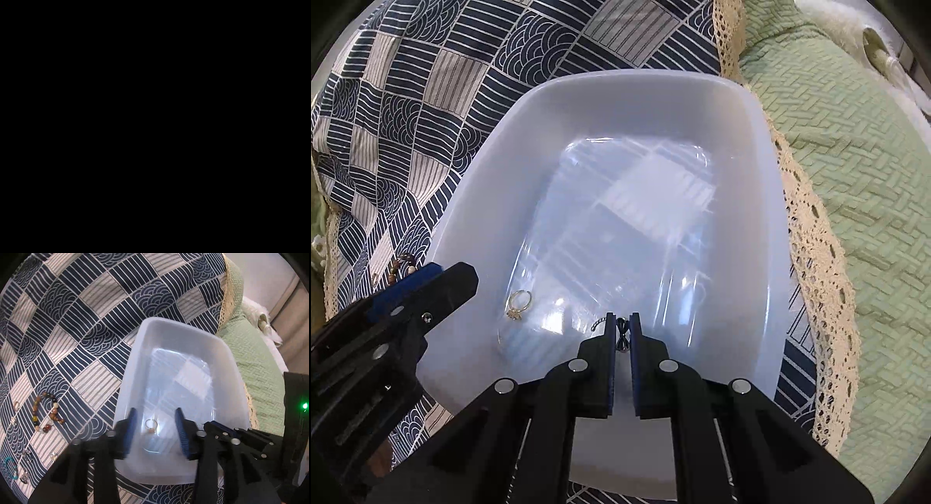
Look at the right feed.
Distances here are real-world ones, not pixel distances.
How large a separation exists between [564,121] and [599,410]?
0.799 ft

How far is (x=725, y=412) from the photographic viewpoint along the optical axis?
61mm

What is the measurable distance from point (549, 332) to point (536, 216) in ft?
0.336

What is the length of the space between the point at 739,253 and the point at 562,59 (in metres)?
0.233

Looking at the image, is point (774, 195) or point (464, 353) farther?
point (464, 353)

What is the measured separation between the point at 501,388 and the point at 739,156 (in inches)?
7.30

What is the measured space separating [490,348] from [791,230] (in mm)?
243

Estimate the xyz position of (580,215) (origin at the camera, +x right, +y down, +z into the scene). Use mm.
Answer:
(-32, -36, 198)

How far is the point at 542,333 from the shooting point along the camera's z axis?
16.7 centimetres

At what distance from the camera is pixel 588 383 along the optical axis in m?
0.072

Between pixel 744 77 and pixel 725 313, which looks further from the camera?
pixel 744 77

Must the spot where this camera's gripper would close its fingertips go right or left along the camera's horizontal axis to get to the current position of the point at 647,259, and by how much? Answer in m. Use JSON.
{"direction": "right", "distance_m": 0.020}

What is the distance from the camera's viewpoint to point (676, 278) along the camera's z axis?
166mm

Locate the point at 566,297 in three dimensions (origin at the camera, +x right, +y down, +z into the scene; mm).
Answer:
(-39, 29, 174)

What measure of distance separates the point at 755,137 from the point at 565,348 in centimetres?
19.4

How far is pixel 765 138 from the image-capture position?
0.388 ft

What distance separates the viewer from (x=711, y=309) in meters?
0.150

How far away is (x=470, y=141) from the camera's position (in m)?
0.224

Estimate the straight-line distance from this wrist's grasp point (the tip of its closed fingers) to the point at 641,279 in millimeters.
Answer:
49

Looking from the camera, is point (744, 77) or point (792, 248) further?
point (744, 77)

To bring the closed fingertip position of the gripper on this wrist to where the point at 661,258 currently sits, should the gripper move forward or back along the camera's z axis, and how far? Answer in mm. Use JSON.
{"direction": "forward", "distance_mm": 44}

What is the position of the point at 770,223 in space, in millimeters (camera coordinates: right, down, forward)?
(74, -17, 100)

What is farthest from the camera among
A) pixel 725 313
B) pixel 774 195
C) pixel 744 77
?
pixel 744 77

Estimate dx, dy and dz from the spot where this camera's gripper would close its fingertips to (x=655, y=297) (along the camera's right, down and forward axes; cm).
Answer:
(2.5, -1.0, 3.5)

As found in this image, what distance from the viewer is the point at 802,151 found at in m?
0.135

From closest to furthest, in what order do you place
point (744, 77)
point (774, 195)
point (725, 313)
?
1. point (774, 195)
2. point (725, 313)
3. point (744, 77)

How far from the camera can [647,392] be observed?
70 millimetres
